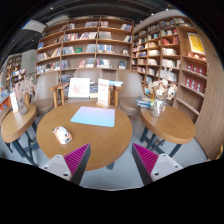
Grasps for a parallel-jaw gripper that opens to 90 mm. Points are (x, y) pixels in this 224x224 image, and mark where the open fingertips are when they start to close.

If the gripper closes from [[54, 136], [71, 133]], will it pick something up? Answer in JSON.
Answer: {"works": true}

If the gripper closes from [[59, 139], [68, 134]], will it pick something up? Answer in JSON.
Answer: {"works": false, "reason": "too_narrow"}

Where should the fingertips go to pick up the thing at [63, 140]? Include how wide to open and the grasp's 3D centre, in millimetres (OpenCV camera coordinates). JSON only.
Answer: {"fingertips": [[55, 139], [68, 131]], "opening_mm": 83, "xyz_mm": [-235, 114, 355]}

